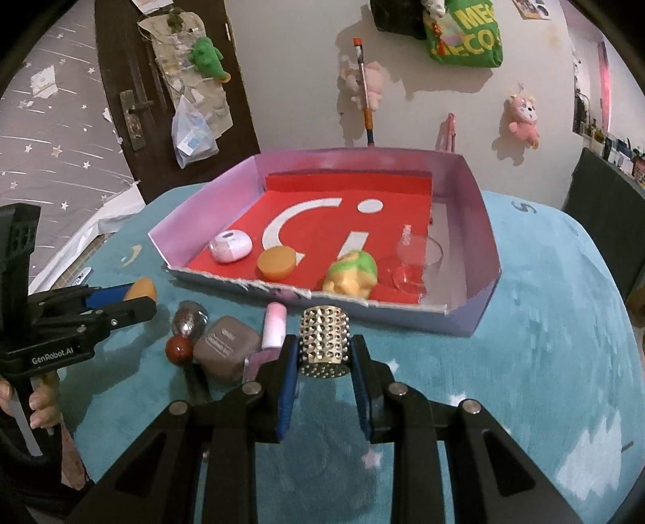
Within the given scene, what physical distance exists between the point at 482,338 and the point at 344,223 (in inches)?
7.69

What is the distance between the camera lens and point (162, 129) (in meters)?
0.691

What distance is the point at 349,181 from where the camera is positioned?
0.323m

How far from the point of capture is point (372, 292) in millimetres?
200

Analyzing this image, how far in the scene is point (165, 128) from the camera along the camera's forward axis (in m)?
0.699

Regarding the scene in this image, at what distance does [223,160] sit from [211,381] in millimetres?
1204

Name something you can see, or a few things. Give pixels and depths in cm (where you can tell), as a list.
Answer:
- teal table (544, 383)
- tray (482, 226): 15.7 cm
- studded cylinder (325, 342): 10.9 cm

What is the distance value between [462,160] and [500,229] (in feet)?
0.311

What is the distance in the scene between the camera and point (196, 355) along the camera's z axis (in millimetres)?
166

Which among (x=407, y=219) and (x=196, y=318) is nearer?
(x=196, y=318)

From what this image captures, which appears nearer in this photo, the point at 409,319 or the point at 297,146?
the point at 409,319

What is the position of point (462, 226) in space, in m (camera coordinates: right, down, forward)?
(0.155, -0.059, 0.239)

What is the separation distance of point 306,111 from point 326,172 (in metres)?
1.026

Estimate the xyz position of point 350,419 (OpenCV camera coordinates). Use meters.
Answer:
(0.017, 0.086, 0.135)

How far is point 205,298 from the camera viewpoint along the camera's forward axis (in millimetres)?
233

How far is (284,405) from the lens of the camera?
0.250 feet

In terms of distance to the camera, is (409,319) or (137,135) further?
(137,135)

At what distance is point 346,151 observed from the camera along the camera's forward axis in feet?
0.992
